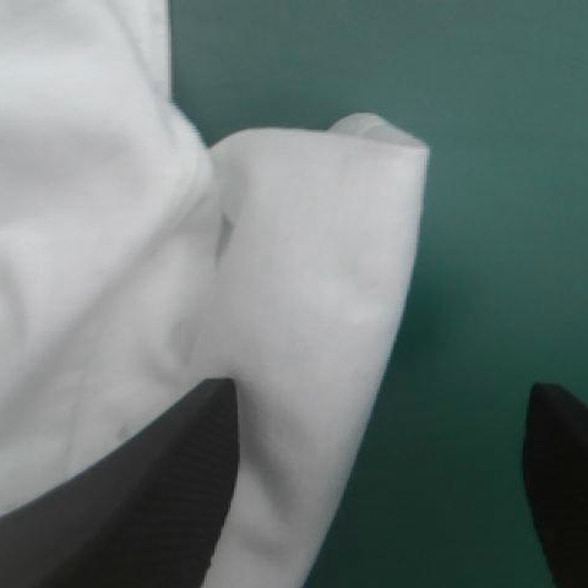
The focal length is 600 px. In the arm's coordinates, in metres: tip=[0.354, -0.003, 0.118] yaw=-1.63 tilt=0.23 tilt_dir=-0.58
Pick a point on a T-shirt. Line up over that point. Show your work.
T-shirt: pixel (304, 306)
Going straight down, the gripper lands at: (378, 409)
Offset right in the image ≈ -0.015 m
Offset up in the image ≈ 0.022 m
Image right, in the arm's axes = (cos(yaw), sin(yaw)) = (cos(-1.63), sin(-1.63)) = (-0.059, -0.998)
Image up, in the arm's axes = (-sin(yaw), cos(yaw)) = (0.998, -0.059)
Move = offset right * image right + offset up * image up = -0.015 * (-0.059, -0.998) + 0.022 * (0.998, -0.059) = (0.023, 0.014) m
Target = tip + move = (0.354, -0.003) + (0.023, 0.014) = (0.377, 0.011) m
Distance to move = sqrt(0.023^2 + 0.014^2) = 0.027 m
Lined up already (within 0.02 m)? 0.027 >= 0.02, so no
